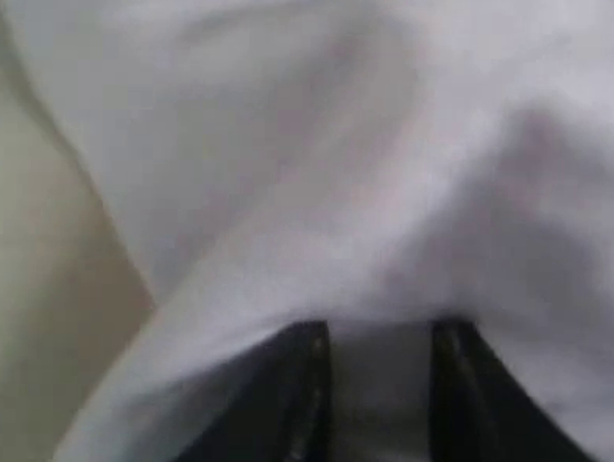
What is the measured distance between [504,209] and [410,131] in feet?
0.064

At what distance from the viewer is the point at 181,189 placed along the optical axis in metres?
0.122

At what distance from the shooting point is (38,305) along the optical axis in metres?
0.128

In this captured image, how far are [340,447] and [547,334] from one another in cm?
3.6

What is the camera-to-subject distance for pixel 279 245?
0.361 feet

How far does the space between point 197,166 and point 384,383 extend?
0.146 feet

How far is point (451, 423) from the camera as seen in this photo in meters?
0.109

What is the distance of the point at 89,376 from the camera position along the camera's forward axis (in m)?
0.129

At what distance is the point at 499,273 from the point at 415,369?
2.0cm

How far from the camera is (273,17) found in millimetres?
118

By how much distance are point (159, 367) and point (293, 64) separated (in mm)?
48

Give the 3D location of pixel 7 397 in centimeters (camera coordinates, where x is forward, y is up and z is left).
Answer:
(13.1, -2.6, 4.8)

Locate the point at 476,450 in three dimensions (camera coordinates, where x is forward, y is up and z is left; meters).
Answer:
(0.091, -0.026, -0.020)

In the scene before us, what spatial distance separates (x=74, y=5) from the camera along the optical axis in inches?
4.82

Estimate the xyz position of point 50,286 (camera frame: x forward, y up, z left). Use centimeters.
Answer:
(12.8, -0.9, 4.0)

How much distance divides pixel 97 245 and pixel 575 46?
3.19 inches

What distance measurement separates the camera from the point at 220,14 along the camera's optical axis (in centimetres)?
11.9

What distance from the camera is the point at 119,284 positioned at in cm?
12.7
